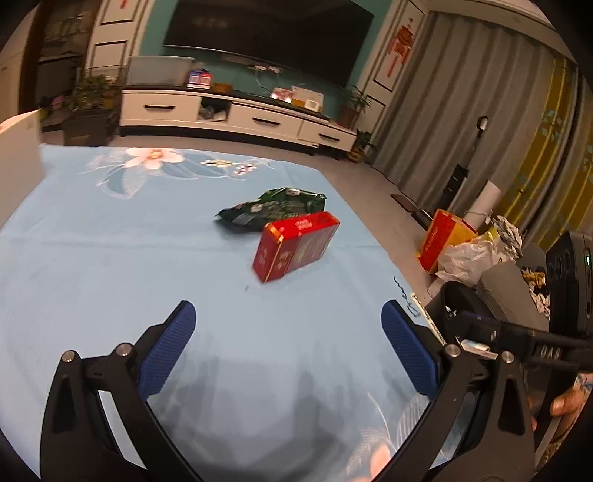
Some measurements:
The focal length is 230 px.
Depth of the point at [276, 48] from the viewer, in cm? 137.6 centimetres or so.
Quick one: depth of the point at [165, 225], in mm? The camera is 229 millimetres from the point at [165, 225].
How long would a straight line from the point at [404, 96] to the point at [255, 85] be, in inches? I'd say 66.1 inches.
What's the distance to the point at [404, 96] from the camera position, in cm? Looks like 196.7 centimetres.
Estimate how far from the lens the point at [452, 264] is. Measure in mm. 869 millimetres.
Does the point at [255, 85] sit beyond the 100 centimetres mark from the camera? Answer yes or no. Yes
